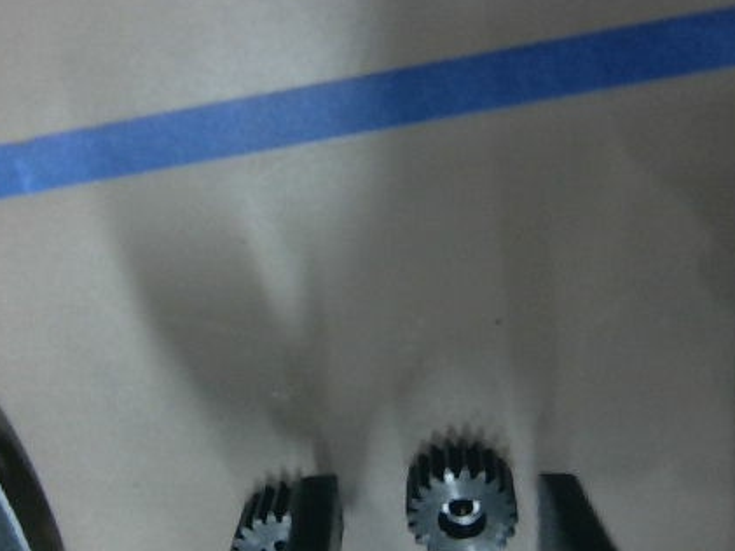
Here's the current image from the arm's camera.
What's the distance between point x=526, y=387 and point x=458, y=478, in cm? Round it. Format: JSON
=> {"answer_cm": 2}
What is the distance between point x=439, y=374 and point x=173, y=258, measured point to point, in cm? Round it. Format: JSON
=> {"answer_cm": 6}
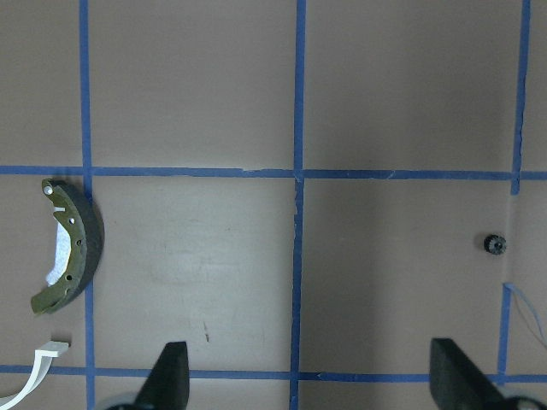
What's the distance between point x=157, y=257 and point x=139, y=371, in cm? Round it. Format: JSON
=> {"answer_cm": 14}
What is the distance between point x=443, y=110 and point x=50, y=284, measured point to point, in cm? Round it. Format: JSON
=> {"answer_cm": 48}
